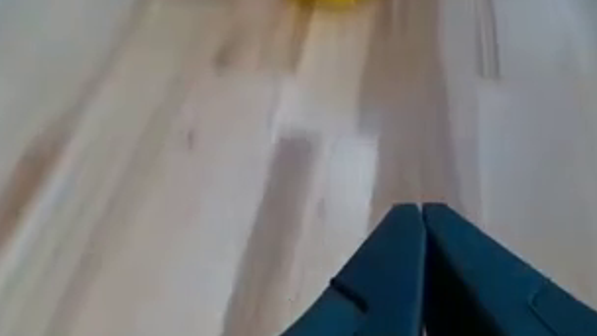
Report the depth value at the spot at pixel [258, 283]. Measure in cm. 23.3 cm
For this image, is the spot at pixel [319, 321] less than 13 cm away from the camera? Yes
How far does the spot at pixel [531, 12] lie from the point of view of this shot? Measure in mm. 341 mm
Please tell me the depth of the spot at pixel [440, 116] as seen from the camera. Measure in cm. 28.7 cm
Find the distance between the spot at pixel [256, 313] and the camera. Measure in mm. 225 mm
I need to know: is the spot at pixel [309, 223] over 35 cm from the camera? No
